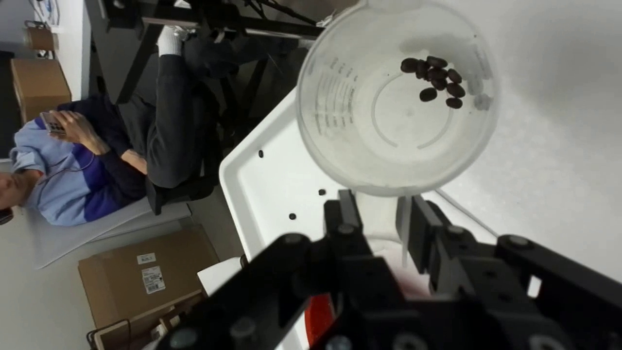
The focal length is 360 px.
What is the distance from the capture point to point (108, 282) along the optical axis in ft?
7.039

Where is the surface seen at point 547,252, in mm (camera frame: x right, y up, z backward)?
(77, -25, -116)

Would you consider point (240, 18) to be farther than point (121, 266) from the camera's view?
No

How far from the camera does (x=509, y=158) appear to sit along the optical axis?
0.900 ft

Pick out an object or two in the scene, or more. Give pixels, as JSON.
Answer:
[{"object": "clear measuring cup", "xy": [408, 122]}]

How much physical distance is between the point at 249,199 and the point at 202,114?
0.759 meters

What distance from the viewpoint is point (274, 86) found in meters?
1.704

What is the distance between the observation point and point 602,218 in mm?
239

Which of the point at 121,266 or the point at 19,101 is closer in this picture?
the point at 19,101

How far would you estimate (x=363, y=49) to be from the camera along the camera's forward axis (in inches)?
6.64

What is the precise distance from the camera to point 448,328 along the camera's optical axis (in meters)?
0.087

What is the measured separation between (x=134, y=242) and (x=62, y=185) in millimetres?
1086

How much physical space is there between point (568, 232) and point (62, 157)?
179.0cm

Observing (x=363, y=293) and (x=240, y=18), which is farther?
(x=240, y=18)

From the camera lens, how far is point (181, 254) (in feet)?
7.906

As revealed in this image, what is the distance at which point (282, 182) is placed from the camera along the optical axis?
19.59 inches

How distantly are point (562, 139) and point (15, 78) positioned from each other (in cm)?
208.1

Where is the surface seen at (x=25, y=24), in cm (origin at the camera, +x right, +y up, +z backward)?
(-132.0, 69.8, -165.4)
